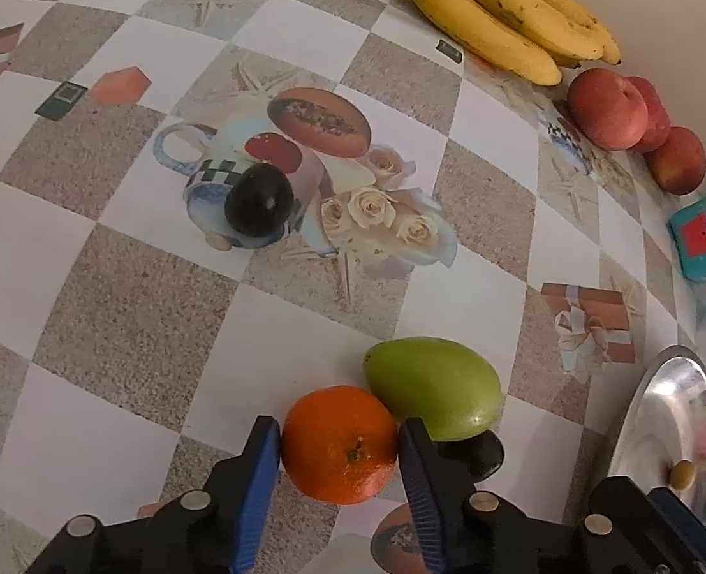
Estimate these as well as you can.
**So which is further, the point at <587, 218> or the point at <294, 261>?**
the point at <587, 218>

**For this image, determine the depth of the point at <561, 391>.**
18.8cm

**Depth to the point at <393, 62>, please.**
21.0cm

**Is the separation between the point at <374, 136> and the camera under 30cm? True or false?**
true

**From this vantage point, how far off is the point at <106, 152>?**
14.1cm

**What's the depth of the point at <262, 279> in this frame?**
15.0cm

